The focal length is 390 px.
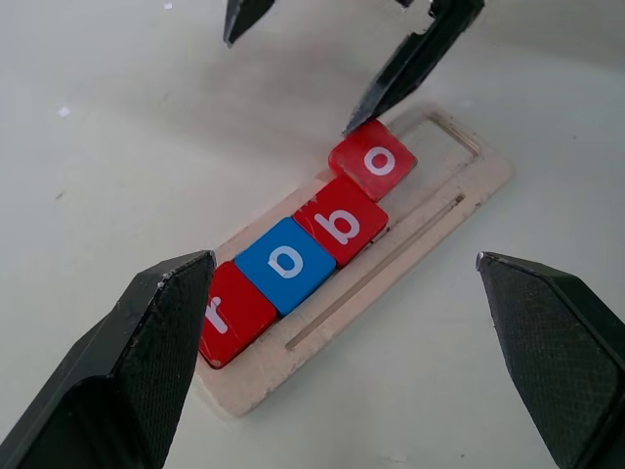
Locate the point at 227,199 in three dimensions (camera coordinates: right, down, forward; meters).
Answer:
(-0.039, -0.016, 0.174)

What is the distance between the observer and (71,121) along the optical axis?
0.186 meters

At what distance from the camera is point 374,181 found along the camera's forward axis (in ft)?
0.551

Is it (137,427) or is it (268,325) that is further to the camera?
(268,325)

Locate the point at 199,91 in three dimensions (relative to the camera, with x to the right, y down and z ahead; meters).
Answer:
(-0.059, -0.076, 0.200)

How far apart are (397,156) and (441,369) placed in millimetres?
91

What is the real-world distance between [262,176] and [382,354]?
0.095 metres

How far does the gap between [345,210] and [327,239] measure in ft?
0.051

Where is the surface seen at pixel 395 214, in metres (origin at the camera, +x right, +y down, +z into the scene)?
(0.037, -0.010, 0.174)

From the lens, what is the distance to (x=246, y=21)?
18.4 cm

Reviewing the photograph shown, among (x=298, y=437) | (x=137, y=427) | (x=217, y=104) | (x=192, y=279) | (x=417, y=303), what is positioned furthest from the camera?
(x=217, y=104)

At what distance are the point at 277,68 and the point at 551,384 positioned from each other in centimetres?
19.3

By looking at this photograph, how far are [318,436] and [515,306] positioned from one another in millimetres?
88

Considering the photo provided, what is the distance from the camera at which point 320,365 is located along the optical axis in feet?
0.481

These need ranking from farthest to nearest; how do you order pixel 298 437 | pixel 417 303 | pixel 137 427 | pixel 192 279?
1. pixel 417 303
2. pixel 298 437
3. pixel 192 279
4. pixel 137 427

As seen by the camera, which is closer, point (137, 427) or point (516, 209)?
point (137, 427)

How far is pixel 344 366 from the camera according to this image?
147 millimetres

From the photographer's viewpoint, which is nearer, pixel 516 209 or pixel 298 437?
pixel 298 437

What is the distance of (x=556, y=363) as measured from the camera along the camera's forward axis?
69 mm

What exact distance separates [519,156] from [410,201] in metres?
0.064

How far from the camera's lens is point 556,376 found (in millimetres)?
70

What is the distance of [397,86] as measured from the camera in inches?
6.52

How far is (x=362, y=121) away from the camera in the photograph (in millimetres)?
176
